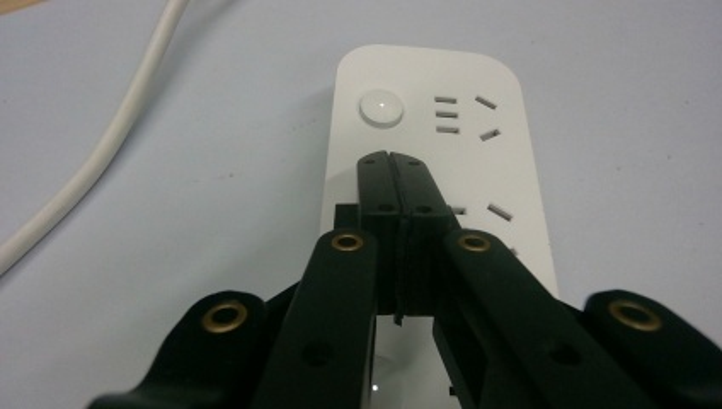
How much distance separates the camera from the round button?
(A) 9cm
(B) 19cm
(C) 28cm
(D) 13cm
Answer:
(D) 13cm
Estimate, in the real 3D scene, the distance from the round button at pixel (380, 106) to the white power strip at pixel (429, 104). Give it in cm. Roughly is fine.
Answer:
2cm
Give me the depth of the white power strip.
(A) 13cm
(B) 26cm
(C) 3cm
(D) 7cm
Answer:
(A) 13cm
